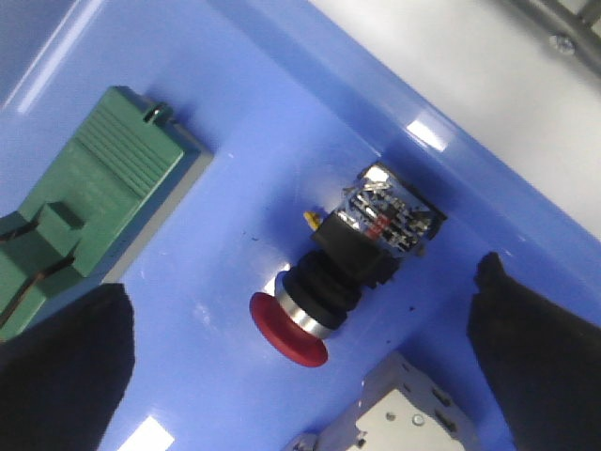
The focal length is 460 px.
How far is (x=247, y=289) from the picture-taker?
0.711 ft

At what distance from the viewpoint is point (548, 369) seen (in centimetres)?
8.1

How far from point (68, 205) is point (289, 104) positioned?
105 mm

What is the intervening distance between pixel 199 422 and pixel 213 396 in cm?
1.5

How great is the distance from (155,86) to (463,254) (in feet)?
0.521

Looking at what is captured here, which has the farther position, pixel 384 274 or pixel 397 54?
pixel 397 54

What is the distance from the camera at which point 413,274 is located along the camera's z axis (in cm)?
19.8

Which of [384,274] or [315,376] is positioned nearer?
[384,274]

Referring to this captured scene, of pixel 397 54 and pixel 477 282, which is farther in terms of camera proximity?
pixel 397 54

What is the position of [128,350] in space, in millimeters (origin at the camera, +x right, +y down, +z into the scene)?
(-37, 31, 99)

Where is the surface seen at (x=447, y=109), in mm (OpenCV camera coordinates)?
(63, -41, 198)

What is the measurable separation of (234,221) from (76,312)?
132mm

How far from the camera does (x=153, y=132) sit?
19.0cm

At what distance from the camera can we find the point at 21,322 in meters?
0.185

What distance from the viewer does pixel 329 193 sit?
20.6 centimetres

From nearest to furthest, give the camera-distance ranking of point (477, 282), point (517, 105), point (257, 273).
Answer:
point (477, 282) → point (517, 105) → point (257, 273)

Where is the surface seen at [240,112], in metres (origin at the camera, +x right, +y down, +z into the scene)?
(-0.028, -0.043, 0.214)

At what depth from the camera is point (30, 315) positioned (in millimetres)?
184

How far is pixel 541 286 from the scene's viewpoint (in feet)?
0.617

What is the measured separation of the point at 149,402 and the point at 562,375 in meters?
0.205

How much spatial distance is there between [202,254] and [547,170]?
0.512ft

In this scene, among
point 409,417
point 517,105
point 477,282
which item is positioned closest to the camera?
point 477,282

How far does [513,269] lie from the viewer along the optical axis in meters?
0.193
